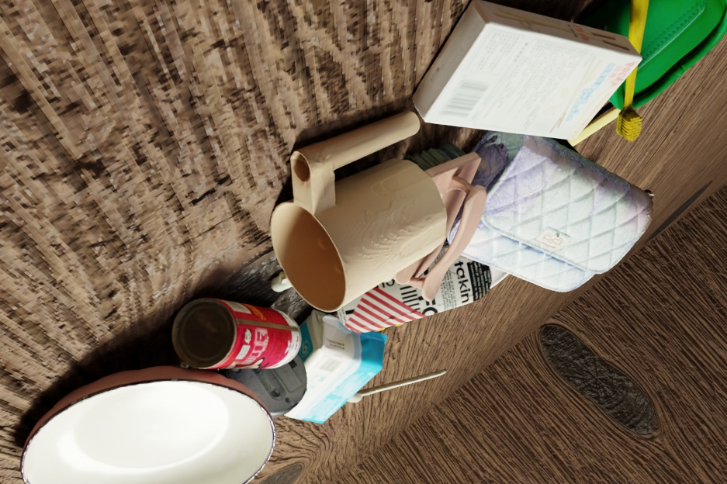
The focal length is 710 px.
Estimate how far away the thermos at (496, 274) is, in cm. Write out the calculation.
Edges: (449, 143), (449, 309)
Actual size across the line of sight ≈ 17.9 cm
Apparent size = 309 − 143 = 166 px
Depth = focal length × actual size / apparent size = 710 × 17.9 / 166 = 76.6 cm
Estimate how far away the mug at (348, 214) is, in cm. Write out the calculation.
Edges: (273, 249), (437, 191)
Actual size across the line of sight ≈ 12.5 cm
Apparent size = √((437 − 273)² + (249 − 191)²) = 174 px
Depth = focal length × actual size / apparent size = 710 × 12.5 / 174 = 51.0 cm
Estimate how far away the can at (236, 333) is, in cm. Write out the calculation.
Edges: (171, 333), (300, 333)
Actual size across the line of sight ≈ 10.7 cm
Apparent size = 300 − 171 = 129 px
Depth = focal length × actual size / apparent size = 710 × 10.7 / 129 = 58.9 cm
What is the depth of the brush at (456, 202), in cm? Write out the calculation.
Edges: (466, 154), (425, 300)
Actual size across the line of sight ≈ 13.2 cm
Apparent size = √((466 − 425)² + (300 − 154)²) = 152 px
Depth = focal length × actual size / apparent size = 710 × 13.2 / 152 = 61.7 cm
